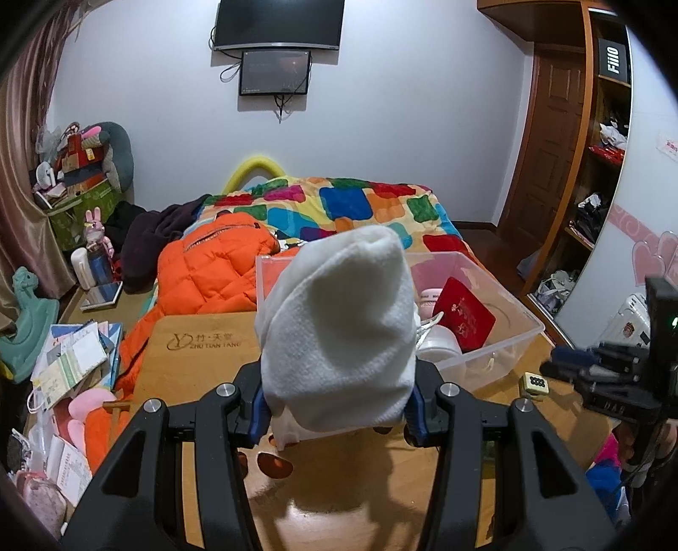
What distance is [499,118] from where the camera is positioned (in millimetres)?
1606

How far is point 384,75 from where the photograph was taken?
1.30 m

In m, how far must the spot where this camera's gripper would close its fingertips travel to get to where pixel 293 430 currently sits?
0.08

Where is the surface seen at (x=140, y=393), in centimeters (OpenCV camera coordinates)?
(-18.5, 11.1, 17.0)

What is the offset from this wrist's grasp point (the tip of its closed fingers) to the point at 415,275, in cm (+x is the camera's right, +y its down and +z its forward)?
(9.5, -3.2, 18.3)

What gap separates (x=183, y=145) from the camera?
125.9 cm

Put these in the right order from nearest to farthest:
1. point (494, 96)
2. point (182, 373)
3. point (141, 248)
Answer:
1. point (182, 373)
2. point (141, 248)
3. point (494, 96)

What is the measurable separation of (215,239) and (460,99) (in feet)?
6.53

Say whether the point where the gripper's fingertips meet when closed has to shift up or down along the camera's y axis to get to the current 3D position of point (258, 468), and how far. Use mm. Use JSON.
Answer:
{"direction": "down", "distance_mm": 107}

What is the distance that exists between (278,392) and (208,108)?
1.68 meters

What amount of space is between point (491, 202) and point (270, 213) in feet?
7.35

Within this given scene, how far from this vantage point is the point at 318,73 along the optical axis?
4.017 ft

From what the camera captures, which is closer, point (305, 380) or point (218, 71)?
point (305, 380)

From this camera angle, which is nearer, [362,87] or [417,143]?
[362,87]

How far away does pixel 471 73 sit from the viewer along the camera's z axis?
4.384ft

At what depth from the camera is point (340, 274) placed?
0.231 feet

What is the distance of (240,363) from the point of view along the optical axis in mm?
226

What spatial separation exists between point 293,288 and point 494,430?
0.08 metres

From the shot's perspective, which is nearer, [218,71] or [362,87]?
[218,71]

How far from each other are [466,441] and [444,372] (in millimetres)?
117

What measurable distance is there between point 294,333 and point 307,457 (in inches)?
5.69

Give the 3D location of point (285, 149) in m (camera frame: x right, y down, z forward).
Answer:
(-0.339, -0.781, 1.483)

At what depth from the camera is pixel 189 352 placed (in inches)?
8.87

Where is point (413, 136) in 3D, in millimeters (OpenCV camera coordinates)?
(528, -971, 1612)

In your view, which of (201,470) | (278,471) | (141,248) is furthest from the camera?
(141,248)

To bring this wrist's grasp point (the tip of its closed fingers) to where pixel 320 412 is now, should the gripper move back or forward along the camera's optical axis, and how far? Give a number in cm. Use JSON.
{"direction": "back", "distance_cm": 4.7}

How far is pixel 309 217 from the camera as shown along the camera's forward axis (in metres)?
0.79
